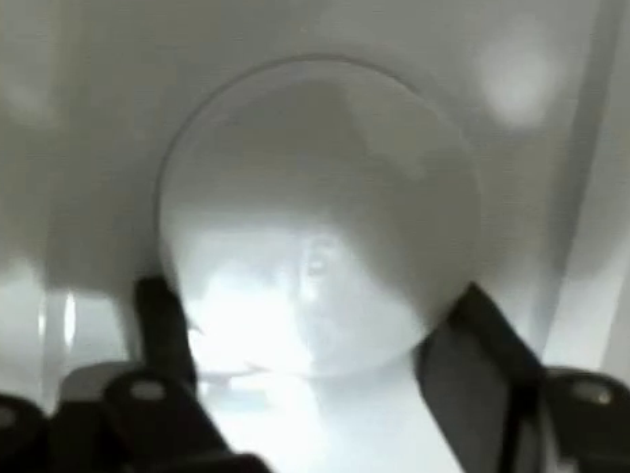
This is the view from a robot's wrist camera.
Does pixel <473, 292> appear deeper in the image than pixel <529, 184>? No
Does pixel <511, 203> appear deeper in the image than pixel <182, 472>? Yes
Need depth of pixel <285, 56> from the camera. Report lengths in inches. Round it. 7
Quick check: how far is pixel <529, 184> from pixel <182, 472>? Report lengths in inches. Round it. 5
